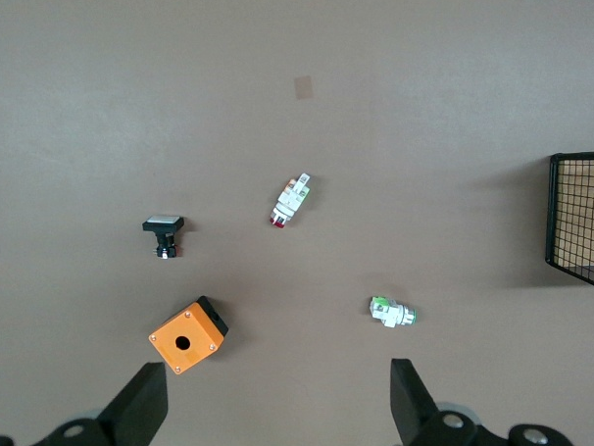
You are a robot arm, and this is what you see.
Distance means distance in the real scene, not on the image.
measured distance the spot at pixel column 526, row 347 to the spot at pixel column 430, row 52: 45.9 centimeters
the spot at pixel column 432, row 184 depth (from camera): 53.9 centimeters
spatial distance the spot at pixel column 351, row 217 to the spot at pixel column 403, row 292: 14.0 centimeters
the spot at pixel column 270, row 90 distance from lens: 53.6 centimeters
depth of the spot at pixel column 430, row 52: 50.9 centimeters
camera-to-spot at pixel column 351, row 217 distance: 55.7 centimeters
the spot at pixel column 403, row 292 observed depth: 57.0 centimeters
